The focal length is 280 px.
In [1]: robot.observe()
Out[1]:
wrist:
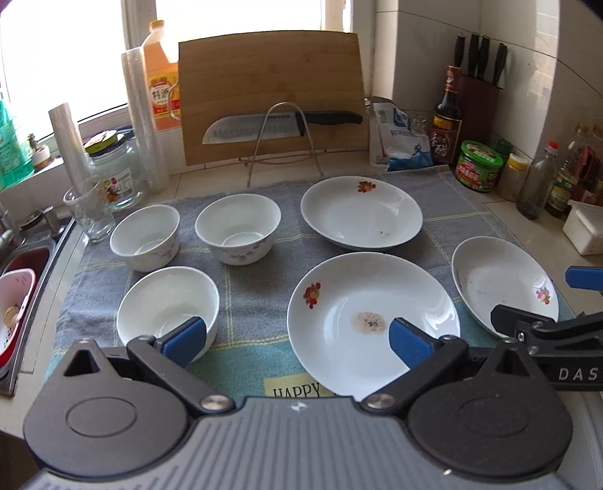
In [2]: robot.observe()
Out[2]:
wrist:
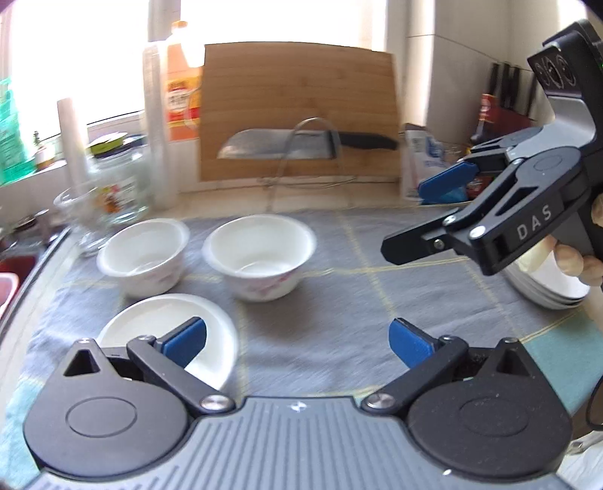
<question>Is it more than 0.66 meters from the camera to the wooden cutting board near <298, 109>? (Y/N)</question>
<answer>N</answer>
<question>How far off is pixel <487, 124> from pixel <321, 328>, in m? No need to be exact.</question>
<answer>About 0.51 meters</answer>
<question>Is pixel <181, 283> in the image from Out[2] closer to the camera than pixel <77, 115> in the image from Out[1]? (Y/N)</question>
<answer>Y</answer>
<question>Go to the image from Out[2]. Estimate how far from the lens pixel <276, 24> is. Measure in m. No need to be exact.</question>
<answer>About 0.49 meters</answer>
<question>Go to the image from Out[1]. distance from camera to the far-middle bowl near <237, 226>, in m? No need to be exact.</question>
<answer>About 0.40 meters</answer>
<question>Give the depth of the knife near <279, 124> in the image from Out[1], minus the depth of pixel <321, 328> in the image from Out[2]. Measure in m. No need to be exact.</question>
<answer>0.20 meters</answer>
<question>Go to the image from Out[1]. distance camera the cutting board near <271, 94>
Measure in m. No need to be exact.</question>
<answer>About 0.46 meters</answer>
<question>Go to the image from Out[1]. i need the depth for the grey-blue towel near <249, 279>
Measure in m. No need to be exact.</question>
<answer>About 0.35 meters</answer>
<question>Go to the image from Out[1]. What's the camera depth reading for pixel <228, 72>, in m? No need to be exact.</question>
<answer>About 0.43 meters</answer>
